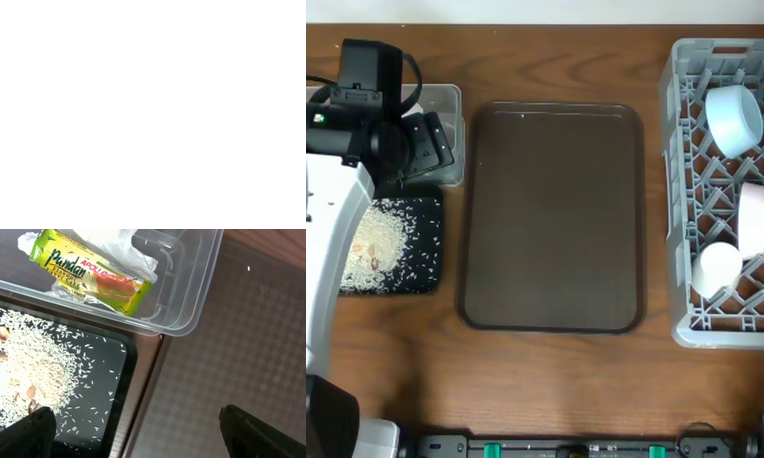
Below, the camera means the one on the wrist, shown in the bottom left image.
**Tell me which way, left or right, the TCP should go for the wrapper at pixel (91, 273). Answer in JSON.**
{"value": "left"}

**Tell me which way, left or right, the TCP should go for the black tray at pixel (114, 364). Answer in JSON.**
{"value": "left"}

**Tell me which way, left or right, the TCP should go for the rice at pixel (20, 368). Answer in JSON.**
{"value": "left"}

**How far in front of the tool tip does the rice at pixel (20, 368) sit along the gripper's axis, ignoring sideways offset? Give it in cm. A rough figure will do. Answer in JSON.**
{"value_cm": 16}

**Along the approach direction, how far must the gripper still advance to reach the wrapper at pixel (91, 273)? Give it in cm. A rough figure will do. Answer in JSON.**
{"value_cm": 19}

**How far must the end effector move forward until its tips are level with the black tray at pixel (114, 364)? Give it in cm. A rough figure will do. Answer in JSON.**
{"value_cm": 18}

